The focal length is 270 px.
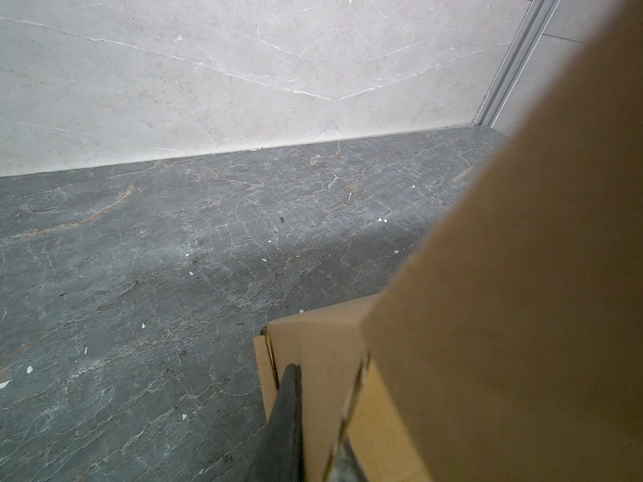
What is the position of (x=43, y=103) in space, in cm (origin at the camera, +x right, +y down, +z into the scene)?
(-34.8, -16.1, 31.0)

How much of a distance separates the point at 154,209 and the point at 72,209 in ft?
0.289

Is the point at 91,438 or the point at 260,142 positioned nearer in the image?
the point at 91,438

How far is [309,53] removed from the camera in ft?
1.376

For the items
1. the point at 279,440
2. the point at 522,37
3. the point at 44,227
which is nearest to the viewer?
the point at 279,440

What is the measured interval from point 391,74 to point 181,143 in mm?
399

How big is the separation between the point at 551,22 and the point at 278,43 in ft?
1.925

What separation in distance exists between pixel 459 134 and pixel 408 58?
0.658 feet

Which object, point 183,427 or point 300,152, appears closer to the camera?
point 183,427

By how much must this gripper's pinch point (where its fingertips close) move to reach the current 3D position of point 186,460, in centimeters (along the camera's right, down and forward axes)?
(-7.8, 8.1, 7.3)

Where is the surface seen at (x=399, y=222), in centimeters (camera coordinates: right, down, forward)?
(10.2, -2.4, 36.3)

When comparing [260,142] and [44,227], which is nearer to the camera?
[44,227]

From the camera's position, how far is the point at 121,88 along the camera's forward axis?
33.7cm

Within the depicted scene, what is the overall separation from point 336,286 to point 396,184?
8.72 inches

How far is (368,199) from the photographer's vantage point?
15.33 inches

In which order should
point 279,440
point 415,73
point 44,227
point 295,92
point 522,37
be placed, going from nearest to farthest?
point 279,440 → point 44,227 → point 295,92 → point 415,73 → point 522,37

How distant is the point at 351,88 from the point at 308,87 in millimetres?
89

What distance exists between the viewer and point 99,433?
170 millimetres

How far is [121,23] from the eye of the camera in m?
0.299

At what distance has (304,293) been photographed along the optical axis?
26.5 cm

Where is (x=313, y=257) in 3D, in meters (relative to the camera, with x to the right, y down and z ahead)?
(-0.009, 0.016, 0.299)

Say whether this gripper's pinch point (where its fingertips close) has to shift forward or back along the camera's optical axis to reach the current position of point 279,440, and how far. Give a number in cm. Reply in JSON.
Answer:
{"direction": "back", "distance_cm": 2.9}

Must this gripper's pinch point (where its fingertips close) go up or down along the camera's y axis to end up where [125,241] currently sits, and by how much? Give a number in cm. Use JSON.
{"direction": "up", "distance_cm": 4.7}

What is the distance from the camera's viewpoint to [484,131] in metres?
0.643

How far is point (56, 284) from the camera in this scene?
23.1cm

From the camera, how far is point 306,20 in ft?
1.275

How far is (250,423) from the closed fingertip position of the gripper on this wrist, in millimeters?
123
